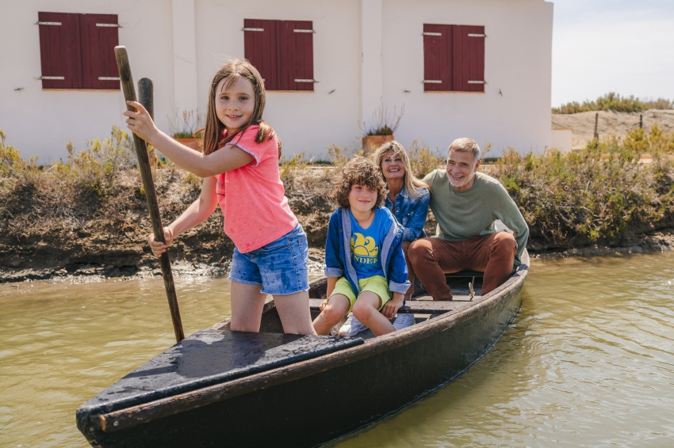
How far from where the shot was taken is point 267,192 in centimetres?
298

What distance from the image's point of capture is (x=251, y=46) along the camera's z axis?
37.1 feet

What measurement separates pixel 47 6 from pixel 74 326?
24.2ft

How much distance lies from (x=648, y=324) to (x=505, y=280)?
1.38 metres

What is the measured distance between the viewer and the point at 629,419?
360cm

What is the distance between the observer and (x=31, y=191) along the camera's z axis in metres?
8.20

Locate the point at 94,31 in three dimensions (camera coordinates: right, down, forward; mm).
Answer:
(-4237, -3377, 10766)

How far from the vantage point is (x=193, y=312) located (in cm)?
602

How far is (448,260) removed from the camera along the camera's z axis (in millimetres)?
5418

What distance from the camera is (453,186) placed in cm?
532

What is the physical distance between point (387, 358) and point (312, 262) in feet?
16.1

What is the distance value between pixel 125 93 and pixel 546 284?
5701mm

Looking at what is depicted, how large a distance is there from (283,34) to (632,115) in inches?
810

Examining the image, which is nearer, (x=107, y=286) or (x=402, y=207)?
(x=402, y=207)

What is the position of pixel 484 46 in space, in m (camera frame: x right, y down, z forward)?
(2.96, -3.57, 12.33)

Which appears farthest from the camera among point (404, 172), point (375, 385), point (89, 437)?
point (404, 172)

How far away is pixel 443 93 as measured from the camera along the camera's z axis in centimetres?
1227

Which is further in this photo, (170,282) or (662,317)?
(662,317)

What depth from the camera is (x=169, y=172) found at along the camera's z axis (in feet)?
29.2

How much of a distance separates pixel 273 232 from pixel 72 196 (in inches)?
243

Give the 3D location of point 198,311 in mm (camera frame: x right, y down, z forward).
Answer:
(-1359, 861, 6047)

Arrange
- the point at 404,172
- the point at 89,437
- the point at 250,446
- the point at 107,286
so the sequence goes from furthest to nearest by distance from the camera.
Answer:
the point at 107,286
the point at 404,172
the point at 250,446
the point at 89,437

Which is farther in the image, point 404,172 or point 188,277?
point 188,277
